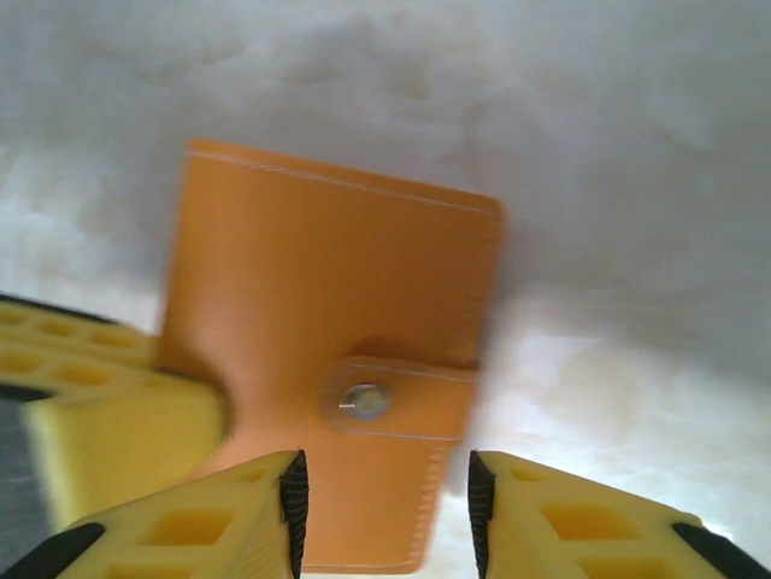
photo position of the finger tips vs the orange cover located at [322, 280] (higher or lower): lower
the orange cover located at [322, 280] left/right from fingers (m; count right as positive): -0.015
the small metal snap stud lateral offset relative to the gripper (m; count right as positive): -0.005
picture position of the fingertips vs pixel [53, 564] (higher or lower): higher
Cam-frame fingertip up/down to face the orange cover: up
